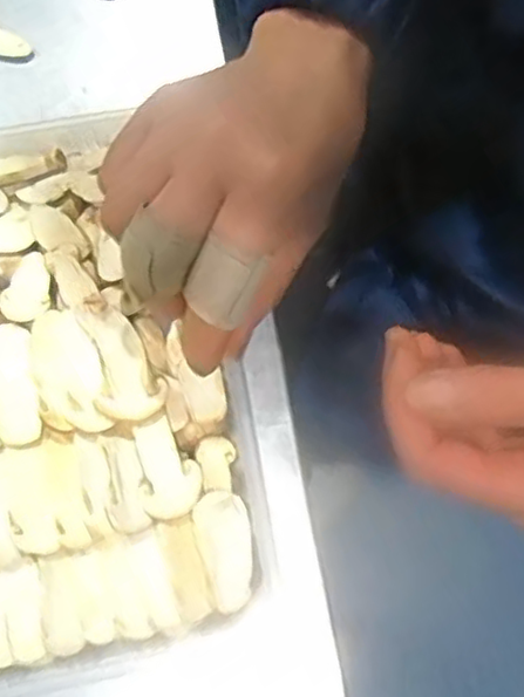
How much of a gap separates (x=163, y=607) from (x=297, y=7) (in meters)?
0.242

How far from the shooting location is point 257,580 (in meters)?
0.314

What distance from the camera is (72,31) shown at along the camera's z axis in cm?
36.9

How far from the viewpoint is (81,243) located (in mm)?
338

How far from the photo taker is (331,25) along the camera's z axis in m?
0.294

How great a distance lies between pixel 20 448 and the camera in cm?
31.0

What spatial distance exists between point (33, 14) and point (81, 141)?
8.3cm

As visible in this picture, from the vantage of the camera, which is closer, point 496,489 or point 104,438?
point 496,489

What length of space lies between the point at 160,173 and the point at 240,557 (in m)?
0.155

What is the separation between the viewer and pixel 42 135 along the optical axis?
34.1 cm

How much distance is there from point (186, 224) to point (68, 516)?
12.8cm

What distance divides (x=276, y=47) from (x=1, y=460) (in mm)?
197

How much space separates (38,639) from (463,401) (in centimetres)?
18.2

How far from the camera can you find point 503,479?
275mm

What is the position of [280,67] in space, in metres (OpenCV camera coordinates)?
(0.007, -0.109, 0.283)

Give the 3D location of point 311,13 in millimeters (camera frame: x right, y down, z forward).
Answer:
(20, -136, 295)

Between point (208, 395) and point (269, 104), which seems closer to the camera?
point (269, 104)

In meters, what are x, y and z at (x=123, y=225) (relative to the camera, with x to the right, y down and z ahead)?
(-0.049, -0.044, 0.264)

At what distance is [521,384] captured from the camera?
0.274 m

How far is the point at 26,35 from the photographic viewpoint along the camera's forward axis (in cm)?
36.7
